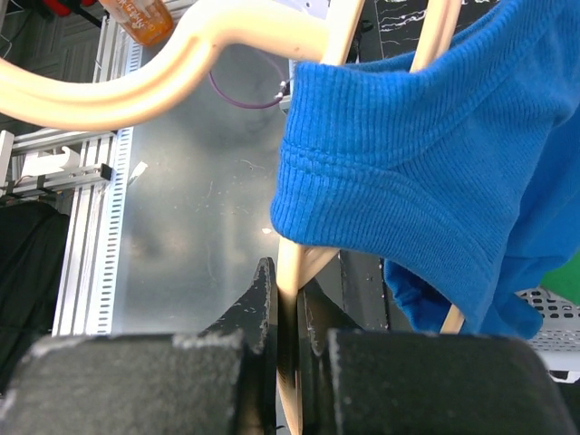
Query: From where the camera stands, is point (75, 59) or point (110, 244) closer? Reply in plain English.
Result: point (110, 244)
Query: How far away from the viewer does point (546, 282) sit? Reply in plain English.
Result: 0.42 m or so.
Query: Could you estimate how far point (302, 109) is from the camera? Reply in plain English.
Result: Somewhere near 0.09 m.
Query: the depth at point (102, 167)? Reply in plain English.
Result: Close to 0.69 m.
